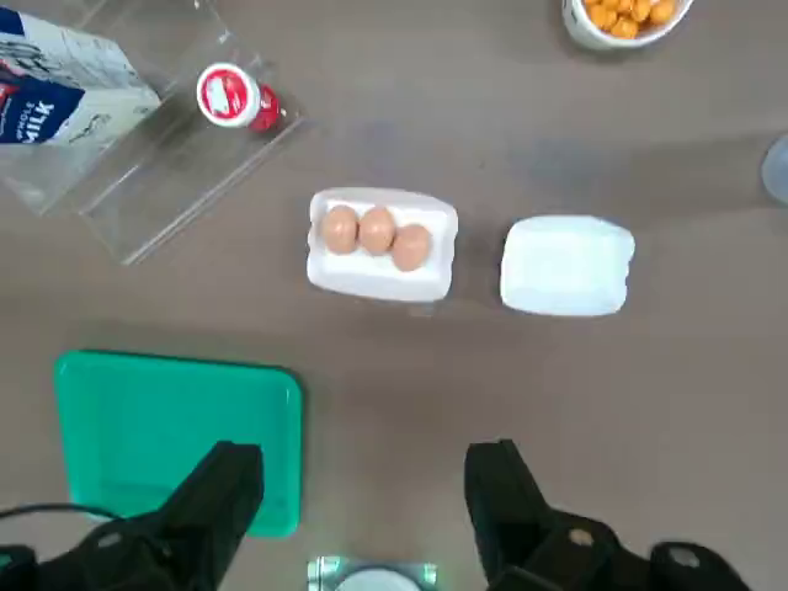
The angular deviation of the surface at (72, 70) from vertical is 7°.
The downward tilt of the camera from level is 74°.
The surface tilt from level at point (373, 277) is 8°.
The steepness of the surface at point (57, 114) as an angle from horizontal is 86°.
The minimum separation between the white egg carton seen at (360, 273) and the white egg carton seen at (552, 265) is 2.2 inches.
